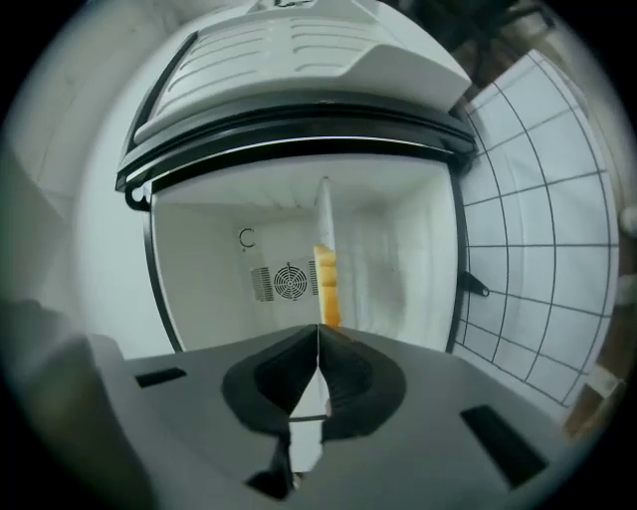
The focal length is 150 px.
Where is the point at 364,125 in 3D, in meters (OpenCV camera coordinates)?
(0.040, -0.113, 0.106)

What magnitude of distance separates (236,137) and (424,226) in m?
0.281

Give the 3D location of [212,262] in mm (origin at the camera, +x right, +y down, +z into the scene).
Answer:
(-203, 19, 252)

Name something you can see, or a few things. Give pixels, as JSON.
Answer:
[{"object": "bread", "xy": [329, 283]}]

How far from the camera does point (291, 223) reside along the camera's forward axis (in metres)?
0.348

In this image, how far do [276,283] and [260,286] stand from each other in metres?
0.042

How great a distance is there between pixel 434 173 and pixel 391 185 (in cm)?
6.6

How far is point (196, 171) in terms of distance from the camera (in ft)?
0.417

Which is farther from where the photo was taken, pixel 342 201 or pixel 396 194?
pixel 342 201

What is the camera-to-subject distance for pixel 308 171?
0.158 m

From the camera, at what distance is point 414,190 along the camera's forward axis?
8.43 inches

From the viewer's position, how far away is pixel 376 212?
1.121 ft

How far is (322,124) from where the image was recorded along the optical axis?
0.104 m

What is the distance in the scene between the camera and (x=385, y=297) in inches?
14.12

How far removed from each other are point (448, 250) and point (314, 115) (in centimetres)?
23.4

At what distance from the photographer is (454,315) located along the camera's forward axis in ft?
0.560

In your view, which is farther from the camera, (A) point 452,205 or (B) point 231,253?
(B) point 231,253

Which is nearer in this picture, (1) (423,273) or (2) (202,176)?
(2) (202,176)
